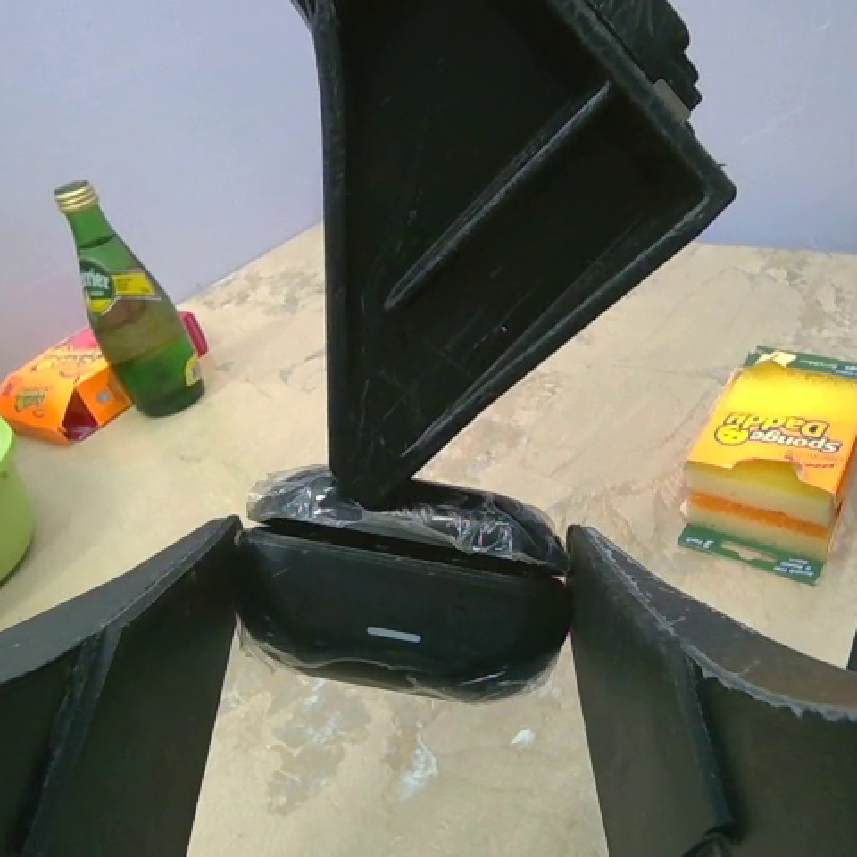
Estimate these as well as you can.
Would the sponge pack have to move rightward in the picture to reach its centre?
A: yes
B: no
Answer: B
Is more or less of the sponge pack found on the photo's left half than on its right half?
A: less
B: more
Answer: A
